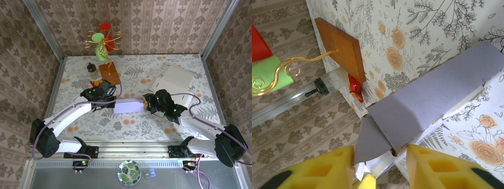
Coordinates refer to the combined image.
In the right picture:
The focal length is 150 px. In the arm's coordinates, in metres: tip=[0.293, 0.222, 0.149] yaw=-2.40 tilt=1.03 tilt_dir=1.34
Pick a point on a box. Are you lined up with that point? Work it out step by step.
Box: at (437, 98)
Going straight down, the gripper lands at: (498, 61)
Error right in the image ≈ -0.003 m
Error up in the image ≈ 0.012 m (as if seen from straight overhead; perspective puts the point's pixel below the landing spot)
Image right, in the arm's axes = (cos(yaw), sin(yaw)) = (cos(-2.40), sin(-2.40)) = (-0.737, -0.675)
Image up, in the arm's axes = (-sin(yaw), cos(yaw)) = (0.675, -0.737)
Move = error right × image right + error up × image up = -0.003 × (-0.737, -0.675) + 0.012 × (0.675, -0.737) = (0.010, -0.007) m
Target = tip + move = (0.293, 0.222) + (0.010, -0.007) = (0.303, 0.215) m
Distance to move = √(0.010² + (-0.007)²) = 0.012 m
Lined up (within 0.02 m)? 0.012 < 0.02, so yes
